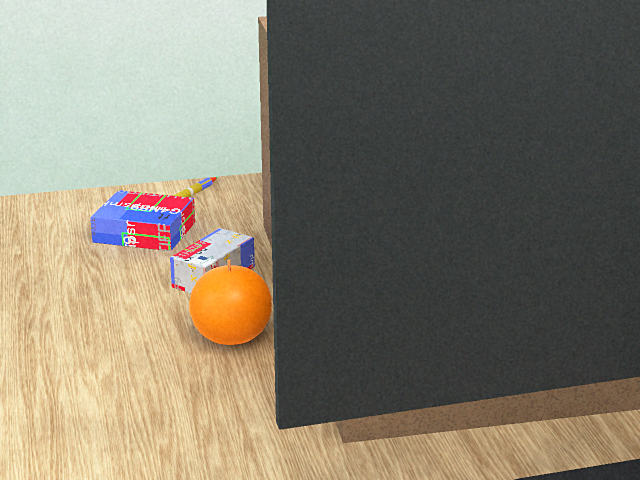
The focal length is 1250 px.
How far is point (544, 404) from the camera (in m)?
0.951
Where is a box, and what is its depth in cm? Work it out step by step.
Position in the image: (210, 257)
Opposite edges: (171, 273), (253, 241)
Apparent span = sqrt((253 - 171)^2 + (273 - 241)^2) = 88 px
Actual span: about 8.5 cm
Distance = focal length * actual span / apparent span = 1250 * 8.5 / 88 = 120.7 cm
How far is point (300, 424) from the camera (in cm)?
70.2
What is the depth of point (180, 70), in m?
1.651
